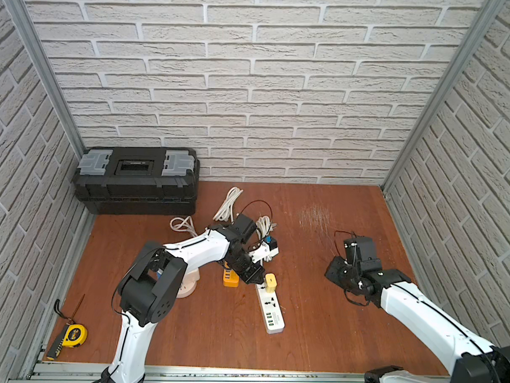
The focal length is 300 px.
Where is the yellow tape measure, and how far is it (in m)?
(72, 335), 0.835 m
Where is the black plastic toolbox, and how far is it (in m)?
(107, 180), 1.005 m
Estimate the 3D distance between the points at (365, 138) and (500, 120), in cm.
40.0
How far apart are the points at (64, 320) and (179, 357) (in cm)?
35.3
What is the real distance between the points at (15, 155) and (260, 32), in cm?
72.6
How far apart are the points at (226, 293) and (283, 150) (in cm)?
57.1
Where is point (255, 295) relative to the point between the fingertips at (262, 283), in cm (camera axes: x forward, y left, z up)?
0.8, 1.8, -3.7
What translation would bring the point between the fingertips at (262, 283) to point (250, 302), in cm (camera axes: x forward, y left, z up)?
0.3, 3.4, -5.9
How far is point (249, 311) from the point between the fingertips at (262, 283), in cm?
9.1
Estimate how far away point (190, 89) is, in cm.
96.2
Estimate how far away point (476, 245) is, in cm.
81.8
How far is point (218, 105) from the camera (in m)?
1.01
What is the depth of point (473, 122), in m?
0.84
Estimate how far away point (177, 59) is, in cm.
88.9
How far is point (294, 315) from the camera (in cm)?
90.2
